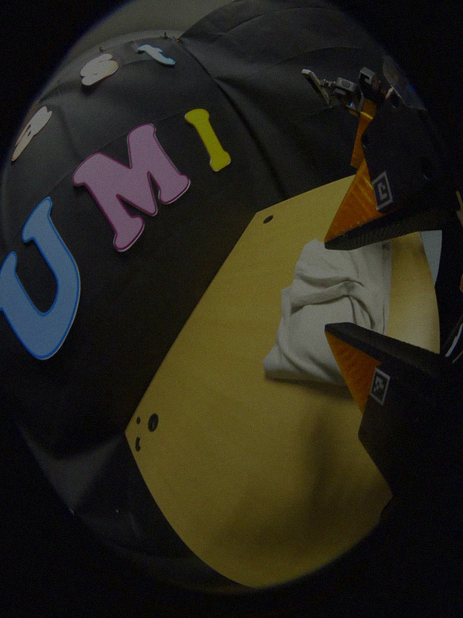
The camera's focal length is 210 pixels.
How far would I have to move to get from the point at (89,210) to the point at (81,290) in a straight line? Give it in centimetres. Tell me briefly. Approximately 18.9cm.
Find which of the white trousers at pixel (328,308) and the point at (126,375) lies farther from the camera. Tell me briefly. Probably the point at (126,375).
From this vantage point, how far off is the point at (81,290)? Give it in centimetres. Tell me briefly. 35.7cm.
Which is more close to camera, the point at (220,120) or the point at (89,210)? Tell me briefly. The point at (89,210), it seems.
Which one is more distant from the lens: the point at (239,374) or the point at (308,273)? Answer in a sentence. The point at (239,374) is further.
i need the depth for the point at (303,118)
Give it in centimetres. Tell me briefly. Estimated at 63.6cm.
